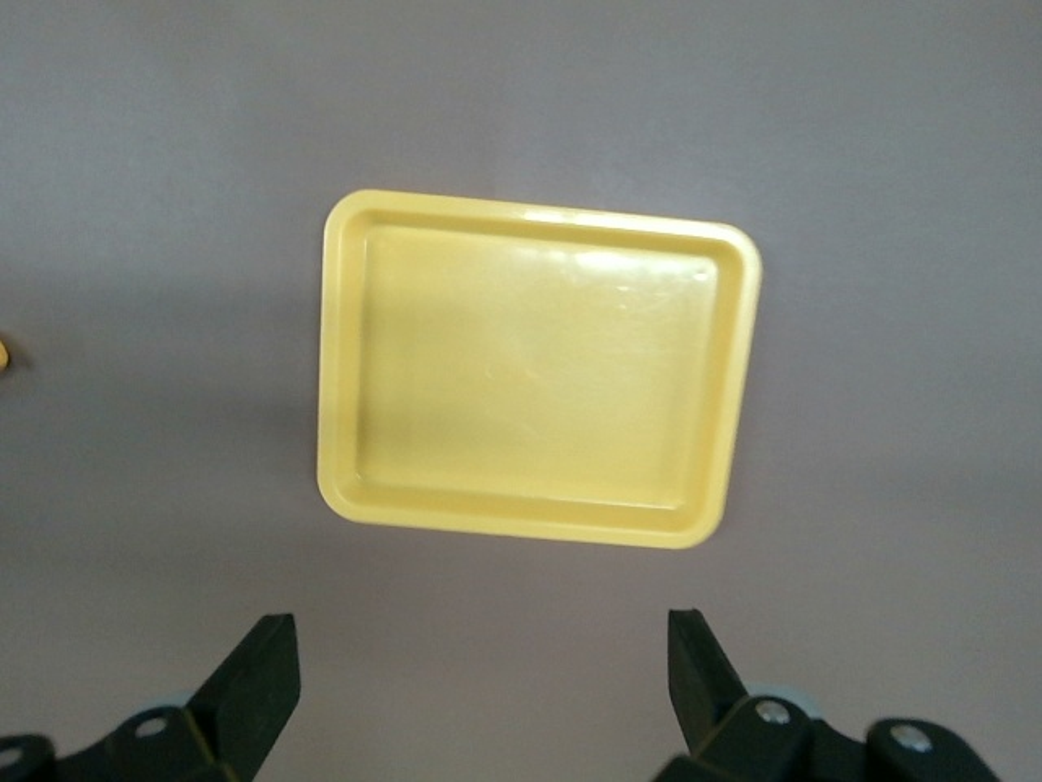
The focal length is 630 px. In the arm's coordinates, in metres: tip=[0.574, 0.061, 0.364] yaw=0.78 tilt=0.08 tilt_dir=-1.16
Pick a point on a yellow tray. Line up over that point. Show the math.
Yellow tray: pixel (533, 365)
Going straight down, the gripper lands at: (520, 381)
Offset right in the picture: about 0.011 m
Offset up in the picture: about 0.013 m
Picture right, in the arm's axes = (cos(yaw), sin(yaw)) = (cos(0.78), sin(0.78)) = (0.711, 0.703)
Picture up, in the arm's axes = (-sin(yaw), cos(yaw)) = (-0.703, 0.711)
Move = offset right * picture right + offset up * picture up = 0.011 * (0.711, 0.703) + 0.013 * (-0.703, 0.711) = (-0.001, 0.017) m
New position = tip + move = (0.574, 0.061) + (-0.001, 0.017) = (0.573, 0.078) m
Distance to move = sqrt((-0.001)^2 + 0.017^2) = 0.017 m
Lined up before the move (within 0.02 m)? 0.017 < 0.02, so yes
